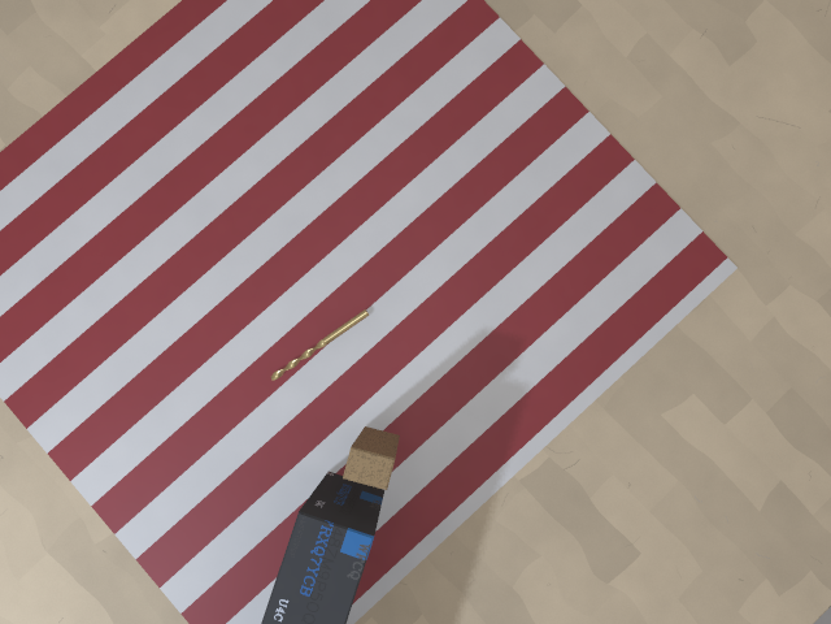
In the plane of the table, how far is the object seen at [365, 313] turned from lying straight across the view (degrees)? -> Around 35 deg.
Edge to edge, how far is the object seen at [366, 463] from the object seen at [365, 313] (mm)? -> Around 51 mm.
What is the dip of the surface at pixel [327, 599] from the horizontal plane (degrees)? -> Around 0 deg.
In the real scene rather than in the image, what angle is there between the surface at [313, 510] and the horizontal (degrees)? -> Around 89 deg.
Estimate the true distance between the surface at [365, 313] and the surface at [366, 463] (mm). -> Around 99 mm.
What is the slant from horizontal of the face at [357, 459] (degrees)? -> Around 1 deg.
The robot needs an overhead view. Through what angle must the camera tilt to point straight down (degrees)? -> Around 4 deg.
